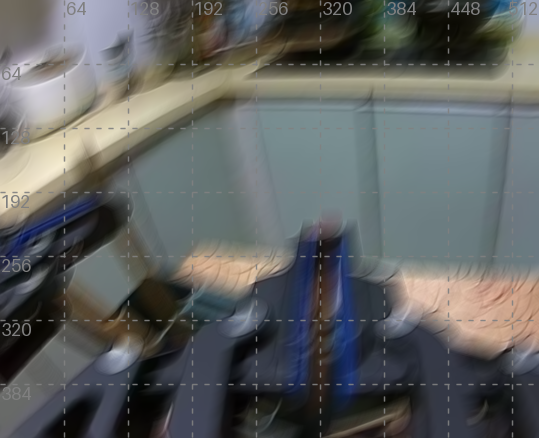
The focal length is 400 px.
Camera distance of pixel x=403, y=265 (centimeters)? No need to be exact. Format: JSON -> {"estimate_cm": 123}
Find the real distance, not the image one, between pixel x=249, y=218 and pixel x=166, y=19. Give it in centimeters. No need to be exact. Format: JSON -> {"estimate_cm": 79}
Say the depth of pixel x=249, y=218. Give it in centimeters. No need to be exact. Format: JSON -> {"estimate_cm": 142}
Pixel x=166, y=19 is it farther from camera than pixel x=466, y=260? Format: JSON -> {"estimate": true}
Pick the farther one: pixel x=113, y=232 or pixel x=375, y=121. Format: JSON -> {"estimate": "pixel x=375, y=121"}
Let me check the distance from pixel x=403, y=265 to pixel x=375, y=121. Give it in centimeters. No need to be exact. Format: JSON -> {"estimate_cm": 50}
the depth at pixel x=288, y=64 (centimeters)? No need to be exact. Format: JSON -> {"estimate_cm": 118}
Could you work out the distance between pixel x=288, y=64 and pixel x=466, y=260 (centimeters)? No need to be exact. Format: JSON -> {"estimate_cm": 84}
